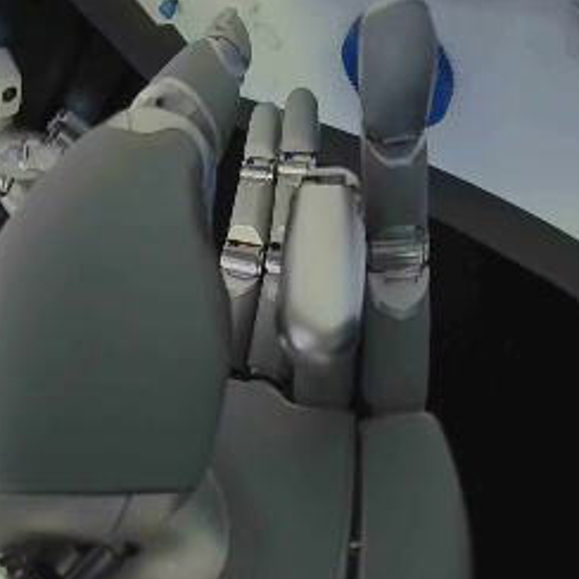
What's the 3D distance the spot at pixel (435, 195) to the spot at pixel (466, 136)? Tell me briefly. Approximately 3.7in.
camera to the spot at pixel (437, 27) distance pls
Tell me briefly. Looks like 4.6in.
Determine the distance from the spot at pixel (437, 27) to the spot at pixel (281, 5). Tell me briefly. Estimated: 3.7in.
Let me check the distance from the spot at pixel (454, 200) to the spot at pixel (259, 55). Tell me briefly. 7.2in or so.
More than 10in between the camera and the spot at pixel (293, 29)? No
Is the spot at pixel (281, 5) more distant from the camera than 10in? No
